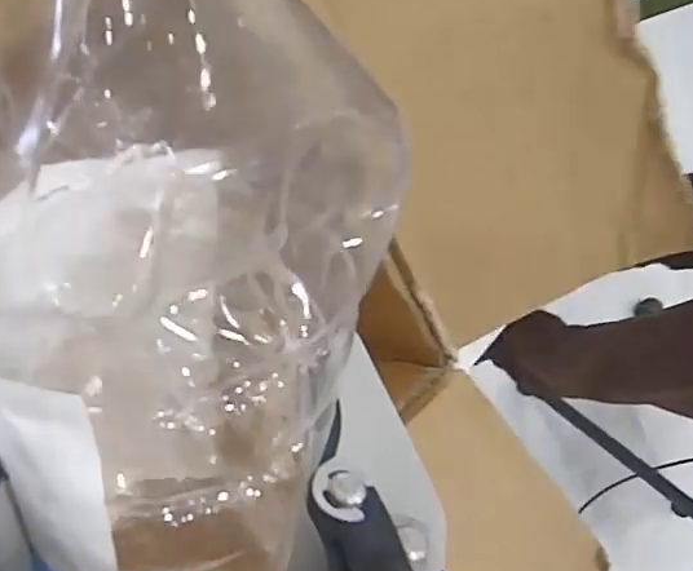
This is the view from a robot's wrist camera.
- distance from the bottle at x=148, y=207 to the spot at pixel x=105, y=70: 0.6 in
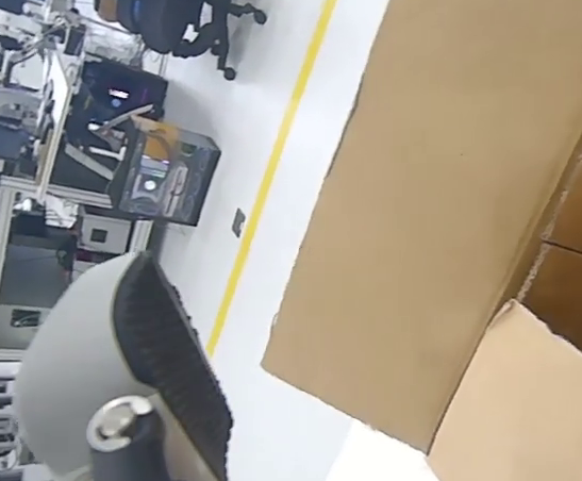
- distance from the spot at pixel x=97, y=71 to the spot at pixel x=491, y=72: 162.4 in
